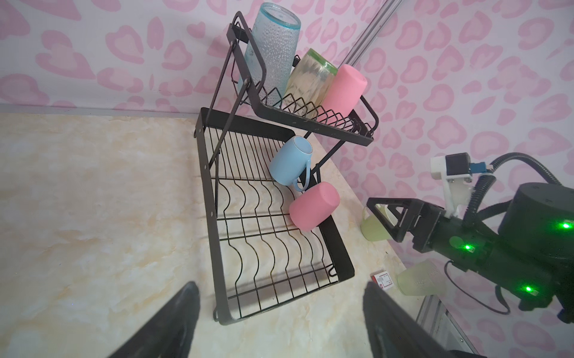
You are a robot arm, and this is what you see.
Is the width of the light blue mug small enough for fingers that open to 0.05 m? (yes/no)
no

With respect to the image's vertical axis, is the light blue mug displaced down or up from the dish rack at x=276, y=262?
up

